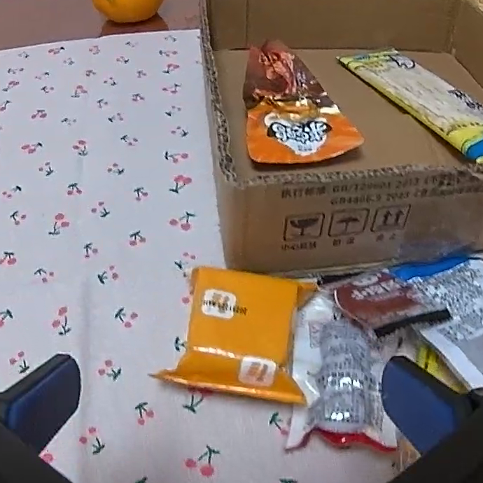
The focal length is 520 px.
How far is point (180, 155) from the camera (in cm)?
37.1
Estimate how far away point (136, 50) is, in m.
0.470
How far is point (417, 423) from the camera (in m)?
0.112
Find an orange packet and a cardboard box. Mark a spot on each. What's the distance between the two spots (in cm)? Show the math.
Orange packet: at (239, 332), depth ≈ 24.5 cm
Cardboard box: at (402, 196), depth ≈ 25.7 cm
Gap across the image ≈ 10.7 cm
Depth gap = 25.7 - 24.5 = 1.2 cm
Distance = sqrt(gap across the image^2 + depth gap^2) = sqrt(10.7^2 + 1.2^2) = 10.8 cm
